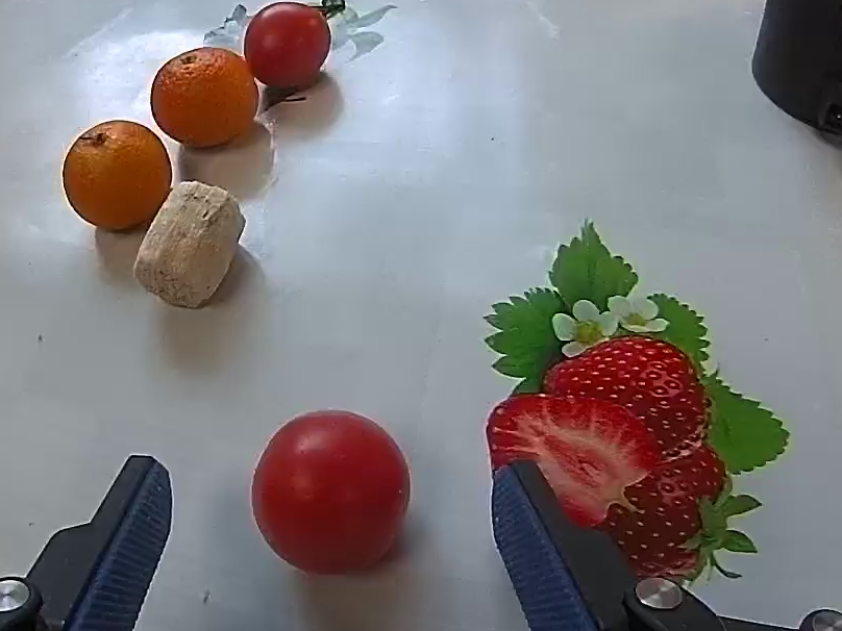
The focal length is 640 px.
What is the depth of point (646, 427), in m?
0.13
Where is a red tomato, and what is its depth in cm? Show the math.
Location: (330, 489)
Edges: (250, 493), (410, 493)
Apparent size = 410 − 250 = 160 px
Real size ≈ 3.0 cm
Depth = focal length × real size ÷ apparent size = 640 × 3.0 ÷ 160 = 12.0 cm
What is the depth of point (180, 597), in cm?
12.8
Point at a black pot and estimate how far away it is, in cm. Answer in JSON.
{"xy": [828, 55], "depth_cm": 15.9}
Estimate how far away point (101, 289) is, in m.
0.18
